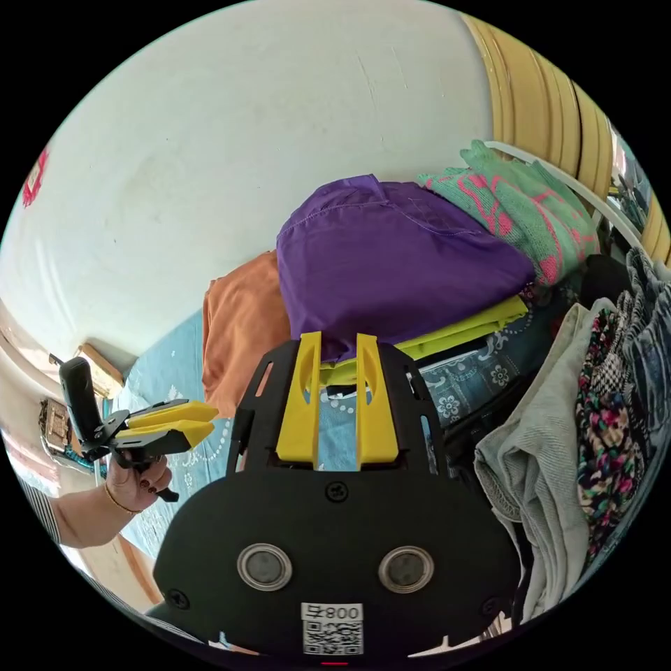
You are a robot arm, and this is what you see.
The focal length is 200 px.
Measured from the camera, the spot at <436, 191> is 31.9 cm away.
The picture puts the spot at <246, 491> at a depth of 4.3 cm.
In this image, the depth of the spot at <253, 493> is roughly 4.2 cm.
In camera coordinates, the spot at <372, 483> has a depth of 4.7 cm.
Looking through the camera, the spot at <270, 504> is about 4.1 cm away.
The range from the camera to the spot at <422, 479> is 4.7 cm.
